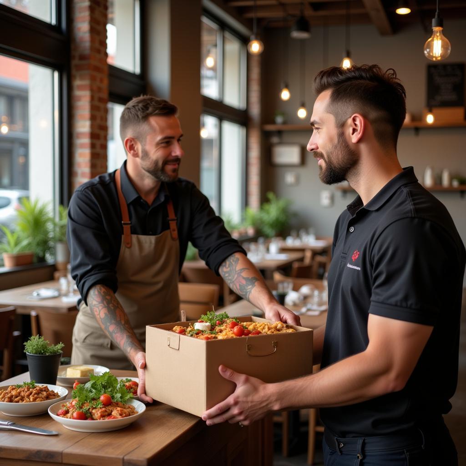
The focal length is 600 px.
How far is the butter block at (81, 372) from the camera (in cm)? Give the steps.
Endpoints: (66, 372), (93, 370)
Actual size ≈ 9.2 cm
Size in the image = √((93 - 66)² + (372 - 370)²) = 27 px
Distance from the camera = focal length · actual size / size in the image = 600 · 9.2 / 27 = 204.4 cm
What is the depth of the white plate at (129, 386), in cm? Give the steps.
Endpoints: (135, 377), (135, 399)
Actual size ≈ 7.0 cm
Size in the image = 399 - 377 = 22 px
Distance from the camera = focal length · actual size / size in the image = 600 · 7.0 / 22 = 190.9 cm
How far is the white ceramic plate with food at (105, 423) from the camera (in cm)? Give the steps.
Endpoints: (48, 411), (144, 412)
Actual size ≈ 24.8 cm
Size in the image = √((144 - 48)² + (412 - 411)²) = 96 px
Distance from the camera = focal length · actual size / size in the image = 600 · 24.8 / 96 = 155.0 cm
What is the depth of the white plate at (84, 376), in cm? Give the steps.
Endpoints: (58, 371), (109, 371)
Actual size ≈ 16.5 cm
Size in the image = 109 - 58 = 51 px
Distance from the camera = focal length · actual size / size in the image = 600 · 16.5 / 51 = 194.1 cm
